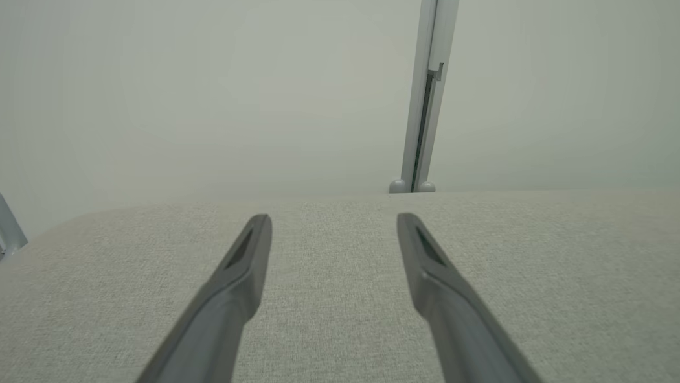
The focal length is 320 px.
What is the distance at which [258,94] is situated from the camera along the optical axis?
66.2 cm

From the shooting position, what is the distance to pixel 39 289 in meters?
0.280

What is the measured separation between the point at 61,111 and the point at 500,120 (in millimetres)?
951

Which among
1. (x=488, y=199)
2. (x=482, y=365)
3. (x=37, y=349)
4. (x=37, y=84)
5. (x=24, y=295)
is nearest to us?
(x=482, y=365)

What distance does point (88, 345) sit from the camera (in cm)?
22.2

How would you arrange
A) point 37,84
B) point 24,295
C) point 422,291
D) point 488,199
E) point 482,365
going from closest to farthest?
point 482,365
point 422,291
point 24,295
point 488,199
point 37,84

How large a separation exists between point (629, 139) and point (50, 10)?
4.157ft

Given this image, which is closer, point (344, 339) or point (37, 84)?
point (344, 339)

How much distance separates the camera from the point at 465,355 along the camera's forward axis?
63 millimetres

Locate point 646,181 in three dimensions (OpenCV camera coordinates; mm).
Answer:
(792, -26, 775)

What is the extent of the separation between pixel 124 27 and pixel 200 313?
0.729 meters

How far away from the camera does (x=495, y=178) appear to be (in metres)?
0.769

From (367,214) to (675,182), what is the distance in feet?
3.128

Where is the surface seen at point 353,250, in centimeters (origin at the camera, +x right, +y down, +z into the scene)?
(1.5, 5.9, 31.8)

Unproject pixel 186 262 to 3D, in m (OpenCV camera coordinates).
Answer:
(-0.149, 0.069, 0.304)

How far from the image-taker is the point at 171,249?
0.326m

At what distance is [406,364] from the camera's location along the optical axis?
207 mm

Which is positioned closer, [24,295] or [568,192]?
[24,295]

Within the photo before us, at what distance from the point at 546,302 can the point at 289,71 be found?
1.915 feet

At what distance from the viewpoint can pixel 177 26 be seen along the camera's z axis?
0.595 m

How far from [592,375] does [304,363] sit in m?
0.193

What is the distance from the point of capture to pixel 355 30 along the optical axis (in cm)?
61.6

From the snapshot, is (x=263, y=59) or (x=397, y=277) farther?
(x=263, y=59)
